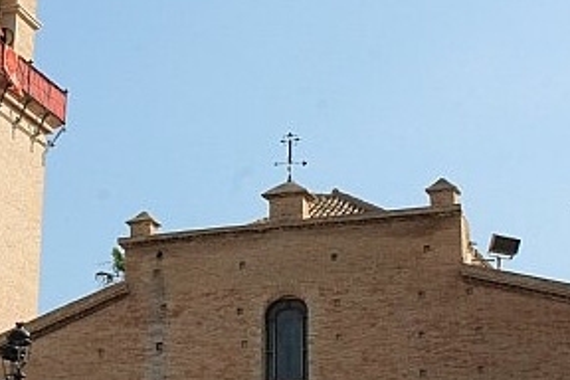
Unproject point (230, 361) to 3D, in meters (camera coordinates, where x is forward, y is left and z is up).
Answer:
(30.39, 1.03, -3.23)

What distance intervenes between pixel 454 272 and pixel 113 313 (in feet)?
22.4

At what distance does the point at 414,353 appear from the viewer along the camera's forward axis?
2928cm

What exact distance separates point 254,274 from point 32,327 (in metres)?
4.69

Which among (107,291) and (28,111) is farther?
(28,111)

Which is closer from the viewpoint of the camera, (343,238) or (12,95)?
(343,238)

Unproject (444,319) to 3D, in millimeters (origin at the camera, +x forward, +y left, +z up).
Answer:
(29300, -2870, -2339)

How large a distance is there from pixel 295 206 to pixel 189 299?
2769 mm

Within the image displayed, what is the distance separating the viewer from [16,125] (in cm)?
3716

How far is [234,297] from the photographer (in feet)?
101

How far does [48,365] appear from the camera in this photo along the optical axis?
3159cm

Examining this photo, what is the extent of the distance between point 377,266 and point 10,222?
10.2 m

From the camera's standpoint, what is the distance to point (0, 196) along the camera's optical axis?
36.1 metres

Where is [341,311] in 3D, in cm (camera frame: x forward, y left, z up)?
(3002, -104, -226)

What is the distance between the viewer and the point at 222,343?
30572 mm

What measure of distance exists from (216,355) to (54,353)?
3.43m

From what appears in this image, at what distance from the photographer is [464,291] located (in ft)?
96.2

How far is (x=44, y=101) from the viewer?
3805 cm

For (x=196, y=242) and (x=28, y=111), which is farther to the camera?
(x=28, y=111)

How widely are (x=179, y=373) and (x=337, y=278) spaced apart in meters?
3.54

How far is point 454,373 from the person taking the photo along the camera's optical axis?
28.9 m
